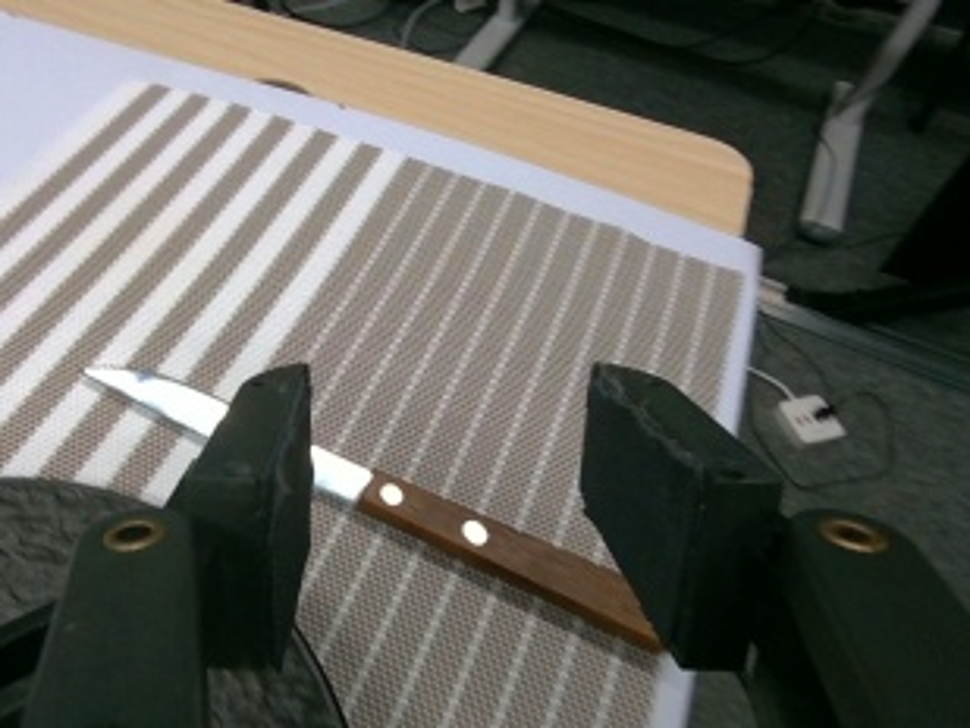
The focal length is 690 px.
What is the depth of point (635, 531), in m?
0.08
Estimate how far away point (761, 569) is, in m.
0.07
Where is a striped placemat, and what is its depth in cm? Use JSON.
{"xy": [218, 243], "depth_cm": 27.6}
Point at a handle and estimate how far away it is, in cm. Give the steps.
Position in the image: (541, 569)
Edges: (507, 579), (529, 534)
Size in pixels = √((529 − 507)² + (579 − 534)²) = 50 px
Real size ≈ 1.5 cm
Depth = focal length × real size ÷ size in pixels = 690 × 1.5 ÷ 50 = 20.7 cm
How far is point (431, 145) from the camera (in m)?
0.31
